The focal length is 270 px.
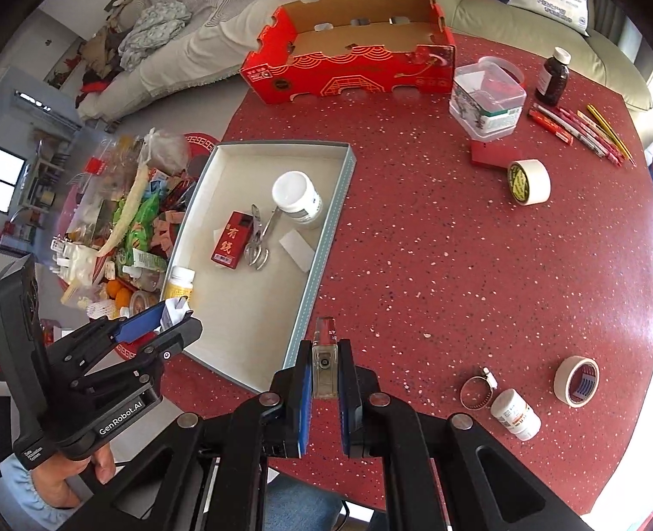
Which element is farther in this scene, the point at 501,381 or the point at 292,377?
the point at 501,381

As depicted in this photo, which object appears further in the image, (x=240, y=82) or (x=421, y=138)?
(x=240, y=82)

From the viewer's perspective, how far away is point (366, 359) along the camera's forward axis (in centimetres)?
25.8

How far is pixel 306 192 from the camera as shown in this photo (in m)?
0.233

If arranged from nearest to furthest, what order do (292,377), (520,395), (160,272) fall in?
(292,377) < (520,395) < (160,272)

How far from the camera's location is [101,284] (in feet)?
2.058

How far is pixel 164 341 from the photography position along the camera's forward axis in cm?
15.1

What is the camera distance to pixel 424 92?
0.298 meters

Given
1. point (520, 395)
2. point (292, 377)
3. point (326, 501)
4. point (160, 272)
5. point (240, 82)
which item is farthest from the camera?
point (240, 82)

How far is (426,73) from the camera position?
0.262m

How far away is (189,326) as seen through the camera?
0.171 meters

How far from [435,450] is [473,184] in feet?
0.925

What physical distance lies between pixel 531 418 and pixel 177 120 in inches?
73.99

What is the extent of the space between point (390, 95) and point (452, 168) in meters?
0.146

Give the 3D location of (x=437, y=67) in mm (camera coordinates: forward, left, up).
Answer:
(245, -140, 253)

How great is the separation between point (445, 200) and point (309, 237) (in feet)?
0.518

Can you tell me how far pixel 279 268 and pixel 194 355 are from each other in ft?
0.506

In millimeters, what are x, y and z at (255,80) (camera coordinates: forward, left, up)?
(314, 104, 275)

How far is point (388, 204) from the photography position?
0.284 meters

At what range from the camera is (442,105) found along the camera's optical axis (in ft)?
0.944

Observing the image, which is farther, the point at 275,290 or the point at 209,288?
the point at 209,288

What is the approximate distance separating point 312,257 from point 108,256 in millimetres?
781

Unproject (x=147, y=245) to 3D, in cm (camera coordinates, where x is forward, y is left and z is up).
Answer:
(53.1, 42.7, 5.4)
